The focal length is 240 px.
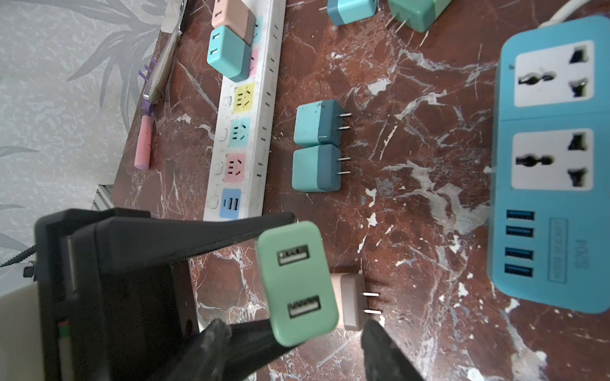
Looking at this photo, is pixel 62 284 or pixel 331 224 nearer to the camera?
pixel 62 284

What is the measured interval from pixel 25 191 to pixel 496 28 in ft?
2.77

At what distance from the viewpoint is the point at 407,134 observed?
22.9 cm

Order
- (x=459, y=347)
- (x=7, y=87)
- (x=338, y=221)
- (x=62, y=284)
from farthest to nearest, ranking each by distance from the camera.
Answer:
1. (x=7, y=87)
2. (x=338, y=221)
3. (x=459, y=347)
4. (x=62, y=284)

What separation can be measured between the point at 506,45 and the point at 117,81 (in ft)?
2.40

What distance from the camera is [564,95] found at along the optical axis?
156mm

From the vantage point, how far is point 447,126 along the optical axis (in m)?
0.21

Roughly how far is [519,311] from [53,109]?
2.645ft

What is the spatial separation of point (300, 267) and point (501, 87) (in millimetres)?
181

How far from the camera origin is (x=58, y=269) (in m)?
0.09

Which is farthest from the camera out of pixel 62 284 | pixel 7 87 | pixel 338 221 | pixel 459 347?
pixel 7 87

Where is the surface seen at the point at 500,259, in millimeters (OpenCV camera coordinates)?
(122, 40, 161)

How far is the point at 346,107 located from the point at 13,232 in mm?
769

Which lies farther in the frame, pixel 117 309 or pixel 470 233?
pixel 470 233

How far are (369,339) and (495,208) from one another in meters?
0.13

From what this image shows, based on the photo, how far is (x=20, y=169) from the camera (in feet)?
1.61

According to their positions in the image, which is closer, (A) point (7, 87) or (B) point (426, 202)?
(B) point (426, 202)

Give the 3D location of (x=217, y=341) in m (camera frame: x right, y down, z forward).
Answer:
(-0.031, 0.049, 0.083)

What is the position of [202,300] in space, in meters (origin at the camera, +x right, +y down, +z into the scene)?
(-0.149, 0.147, 0.344)

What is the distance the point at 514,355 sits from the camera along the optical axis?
0.17 meters

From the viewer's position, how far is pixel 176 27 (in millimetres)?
467

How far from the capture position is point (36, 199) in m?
0.53

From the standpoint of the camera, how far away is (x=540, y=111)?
161 mm
